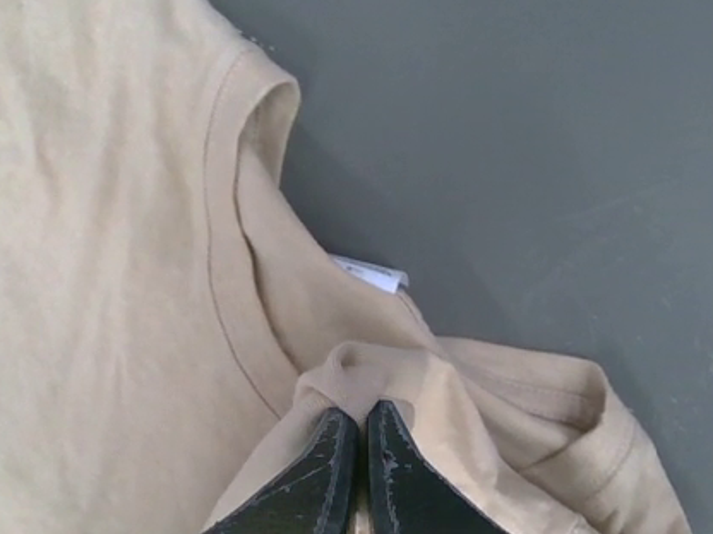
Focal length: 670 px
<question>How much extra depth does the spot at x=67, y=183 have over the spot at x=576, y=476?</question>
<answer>4 cm</answer>
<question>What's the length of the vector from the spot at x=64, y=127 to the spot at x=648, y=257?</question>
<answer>22 cm</answer>
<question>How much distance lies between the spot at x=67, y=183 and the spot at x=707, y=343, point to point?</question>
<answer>24 cm</answer>
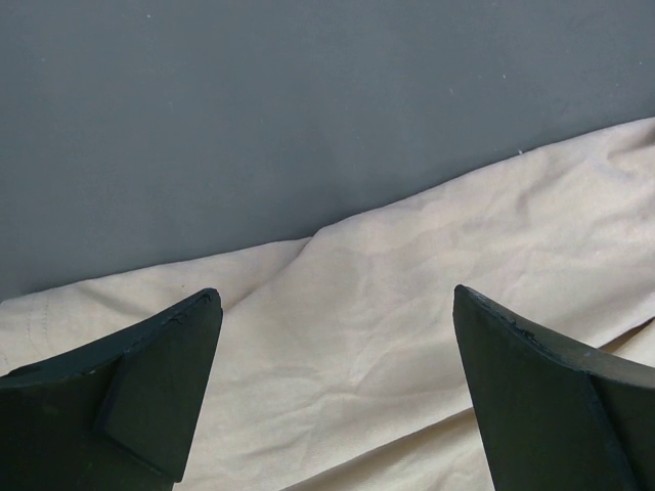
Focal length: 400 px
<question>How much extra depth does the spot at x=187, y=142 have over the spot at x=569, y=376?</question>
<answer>16 cm</answer>
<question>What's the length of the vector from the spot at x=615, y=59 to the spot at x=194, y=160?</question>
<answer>28 cm</answer>
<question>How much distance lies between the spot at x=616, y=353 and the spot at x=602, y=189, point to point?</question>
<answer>10 cm</answer>
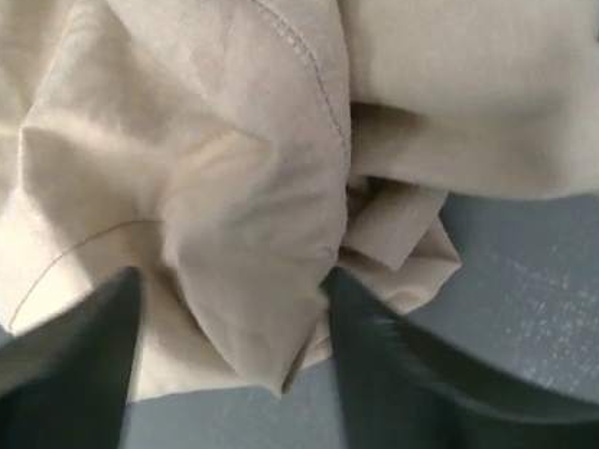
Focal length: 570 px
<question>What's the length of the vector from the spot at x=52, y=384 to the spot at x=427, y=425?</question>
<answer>5 cm</answer>
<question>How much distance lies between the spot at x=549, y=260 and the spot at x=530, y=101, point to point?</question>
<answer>7 cm</answer>
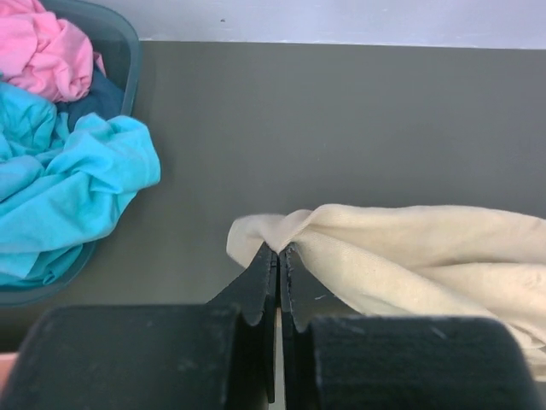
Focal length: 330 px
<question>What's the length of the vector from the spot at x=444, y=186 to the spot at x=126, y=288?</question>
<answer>44 cm</answer>
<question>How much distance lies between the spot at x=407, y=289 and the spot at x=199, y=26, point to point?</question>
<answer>45 cm</answer>
